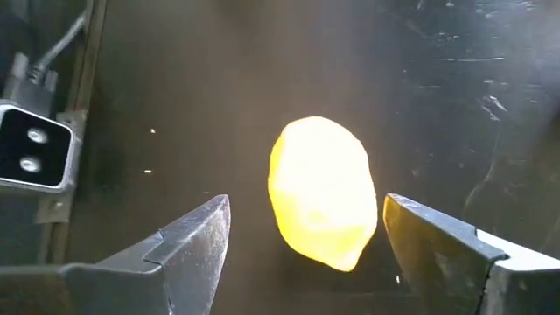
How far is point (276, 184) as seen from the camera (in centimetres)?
11.9

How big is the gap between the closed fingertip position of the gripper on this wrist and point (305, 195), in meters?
0.008

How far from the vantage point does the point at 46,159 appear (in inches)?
6.92

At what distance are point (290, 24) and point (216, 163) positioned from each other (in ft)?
0.354

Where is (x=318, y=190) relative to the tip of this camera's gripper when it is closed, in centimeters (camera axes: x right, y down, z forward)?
(0.3, -0.5, 0.7)

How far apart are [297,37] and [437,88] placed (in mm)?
95

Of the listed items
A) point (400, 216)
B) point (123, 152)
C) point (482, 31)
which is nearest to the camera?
point (400, 216)

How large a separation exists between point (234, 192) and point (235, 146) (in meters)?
0.029

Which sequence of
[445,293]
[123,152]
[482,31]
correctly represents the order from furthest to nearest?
1. [123,152]
2. [482,31]
3. [445,293]

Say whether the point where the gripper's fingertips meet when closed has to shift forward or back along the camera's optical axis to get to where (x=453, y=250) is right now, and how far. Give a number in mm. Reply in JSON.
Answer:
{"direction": "back", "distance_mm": 40}

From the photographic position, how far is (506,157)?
0.477 ft

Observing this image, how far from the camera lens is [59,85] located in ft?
0.686

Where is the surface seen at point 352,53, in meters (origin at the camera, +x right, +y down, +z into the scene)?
(0.042, -0.066, 0.179)

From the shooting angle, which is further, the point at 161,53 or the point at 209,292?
the point at 161,53

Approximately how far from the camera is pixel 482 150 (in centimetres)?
14.9

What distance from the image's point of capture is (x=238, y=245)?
6.31 inches

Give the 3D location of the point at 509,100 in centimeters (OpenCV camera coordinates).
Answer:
(12.2, -3.1, 15.2)

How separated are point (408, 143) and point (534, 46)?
8.9 centimetres

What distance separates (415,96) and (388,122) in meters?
0.022

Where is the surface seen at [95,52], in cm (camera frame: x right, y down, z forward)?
(-15.3, -8.6, 22.7)

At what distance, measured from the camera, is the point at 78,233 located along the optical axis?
18.3 cm

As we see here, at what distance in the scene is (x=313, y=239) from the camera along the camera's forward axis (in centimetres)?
11.4

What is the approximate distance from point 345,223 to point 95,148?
183mm

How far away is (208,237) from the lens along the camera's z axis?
82 mm

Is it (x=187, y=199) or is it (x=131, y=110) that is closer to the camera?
(x=187, y=199)

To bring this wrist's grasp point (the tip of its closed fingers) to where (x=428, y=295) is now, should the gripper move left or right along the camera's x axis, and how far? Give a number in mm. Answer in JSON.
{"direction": "right", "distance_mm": 30}

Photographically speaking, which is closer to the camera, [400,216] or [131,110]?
[400,216]
